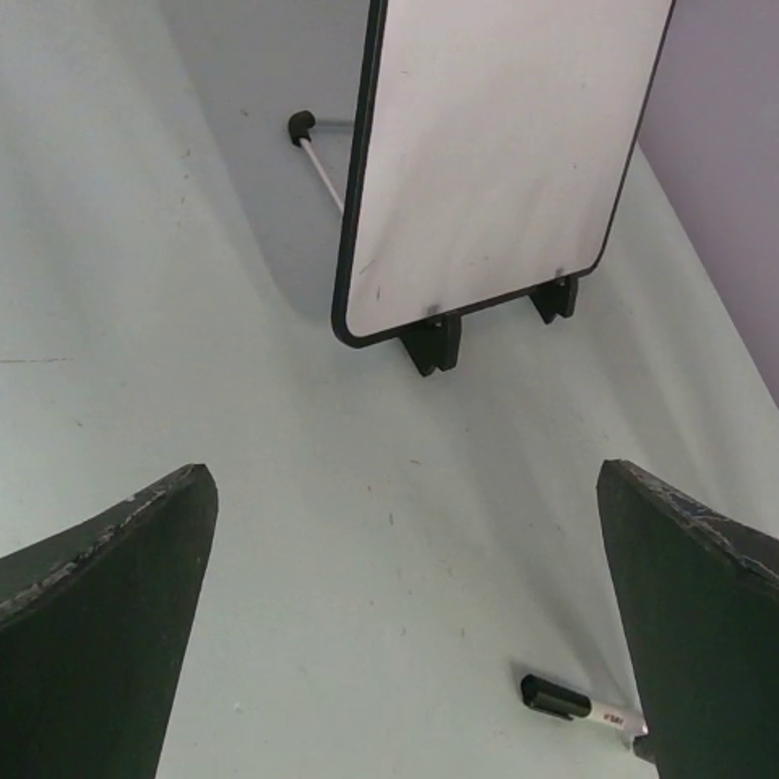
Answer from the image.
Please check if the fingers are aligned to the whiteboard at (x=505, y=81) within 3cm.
no
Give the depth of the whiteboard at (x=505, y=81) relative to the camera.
34.3cm
